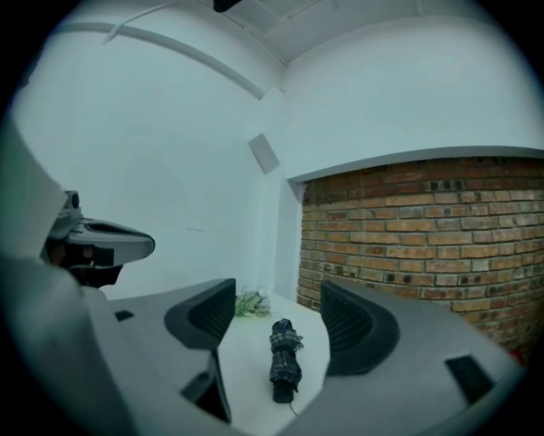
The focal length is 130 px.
Which one is farther, camera-wise: the spot at pixel 324,261 or the spot at pixel 173,206?
Answer: the spot at pixel 324,261
Which one is farther, camera-wise: the spot at pixel 359,256 or the spot at pixel 263,295?
Answer: the spot at pixel 359,256
Which one is farther, camera-wise: the spot at pixel 373,192 or the spot at pixel 248,107?
Answer: the spot at pixel 248,107
What's the depth of the spot at pixel 388,186 in this frame (inches)? A rough figure will do.
Answer: ~19 in
how far between the spot at pixel 324,261 and the spot at pixel 263,295
Report lengths in inches. A rough figure will do.
Answer: ~16 in
So how far is the spot at pixel 248,107 from the spot at pixel 373,192 (inches)? A rough figure will do.
Answer: ~39 in
I want to know how far the spot at pixel 359,256 is from the spot at pixel 388,186. Report lengths in inches. A rough figure will do.
Answer: ~15 in
